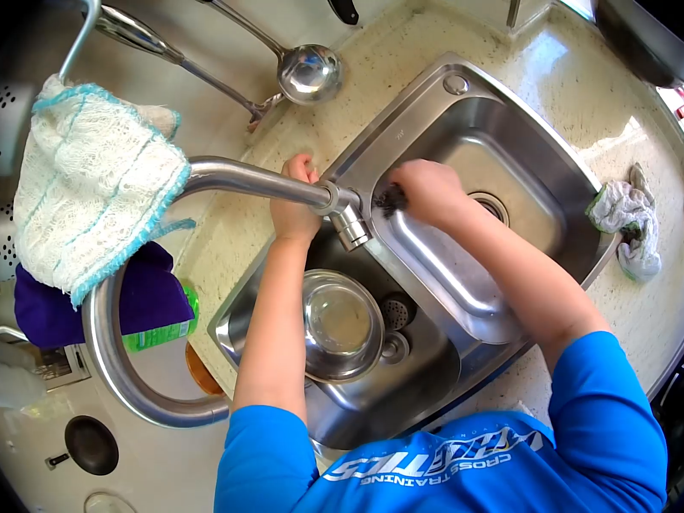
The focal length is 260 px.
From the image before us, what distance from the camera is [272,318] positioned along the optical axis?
0.286m

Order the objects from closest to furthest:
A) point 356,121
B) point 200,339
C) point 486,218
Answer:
1. point 486,218
2. point 356,121
3. point 200,339

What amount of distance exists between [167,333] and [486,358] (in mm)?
555

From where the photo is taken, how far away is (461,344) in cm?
33.3

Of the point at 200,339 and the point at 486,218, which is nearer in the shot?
the point at 486,218

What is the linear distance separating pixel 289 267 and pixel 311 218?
0.074 m

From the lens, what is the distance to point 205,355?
499 millimetres

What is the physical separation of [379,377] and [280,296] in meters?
0.335

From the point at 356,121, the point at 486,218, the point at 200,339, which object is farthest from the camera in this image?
the point at 200,339

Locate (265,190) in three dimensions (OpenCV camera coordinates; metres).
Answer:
(-0.059, -0.052, 0.194)

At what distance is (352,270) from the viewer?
55.5 cm

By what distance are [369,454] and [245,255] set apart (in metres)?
0.360

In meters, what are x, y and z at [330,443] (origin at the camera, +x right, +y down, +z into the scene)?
(-0.023, 0.335, 0.386)

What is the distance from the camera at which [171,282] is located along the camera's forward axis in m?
0.198

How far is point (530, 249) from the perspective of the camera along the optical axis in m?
0.226

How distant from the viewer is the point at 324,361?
1.715ft

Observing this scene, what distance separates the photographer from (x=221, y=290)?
0.464m

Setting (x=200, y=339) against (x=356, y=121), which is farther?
(x=200, y=339)

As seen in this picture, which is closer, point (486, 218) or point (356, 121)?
point (486, 218)

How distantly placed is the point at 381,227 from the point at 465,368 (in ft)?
0.876

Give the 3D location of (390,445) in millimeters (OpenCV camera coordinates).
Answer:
(51, 205, 230)

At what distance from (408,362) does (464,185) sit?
36.6 centimetres

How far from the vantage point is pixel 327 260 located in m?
0.555
